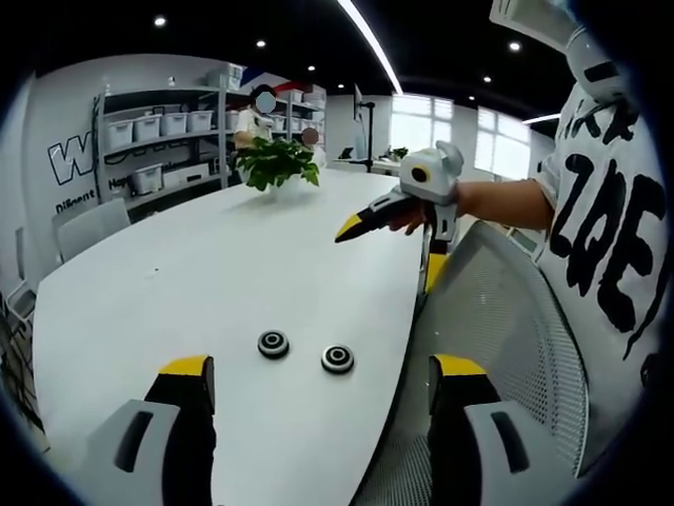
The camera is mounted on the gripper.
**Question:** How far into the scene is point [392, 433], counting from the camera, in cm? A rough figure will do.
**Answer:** Roughly 20 cm.

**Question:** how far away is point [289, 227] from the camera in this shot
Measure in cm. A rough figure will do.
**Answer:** Looks like 69 cm.

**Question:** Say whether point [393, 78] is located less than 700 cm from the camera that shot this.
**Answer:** yes

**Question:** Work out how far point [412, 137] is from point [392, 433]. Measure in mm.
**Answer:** That's roughly 5631 mm.

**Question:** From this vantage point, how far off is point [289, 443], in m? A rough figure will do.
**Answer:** Approximately 0.18 m.

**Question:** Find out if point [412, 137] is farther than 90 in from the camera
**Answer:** yes

